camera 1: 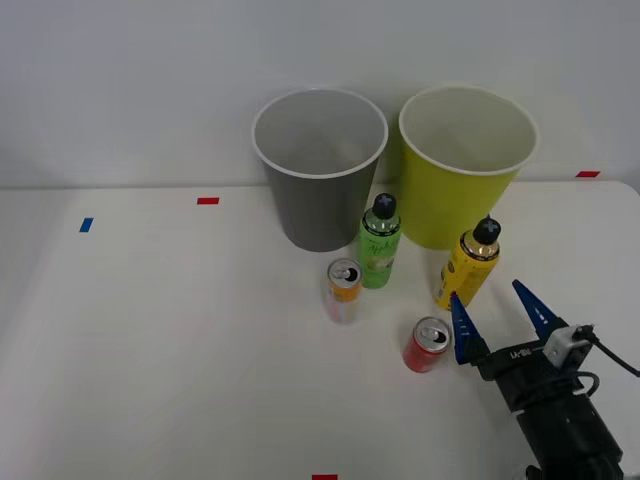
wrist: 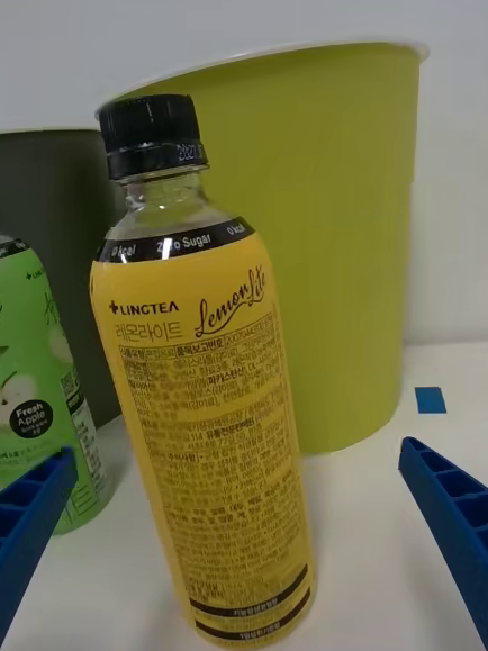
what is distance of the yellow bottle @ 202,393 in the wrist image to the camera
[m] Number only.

0.134

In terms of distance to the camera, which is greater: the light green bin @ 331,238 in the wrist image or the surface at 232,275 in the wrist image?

light green bin @ 331,238 in the wrist image

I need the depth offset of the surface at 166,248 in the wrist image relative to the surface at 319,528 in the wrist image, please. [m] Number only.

-0.107

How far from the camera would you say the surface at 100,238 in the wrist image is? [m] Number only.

0.338

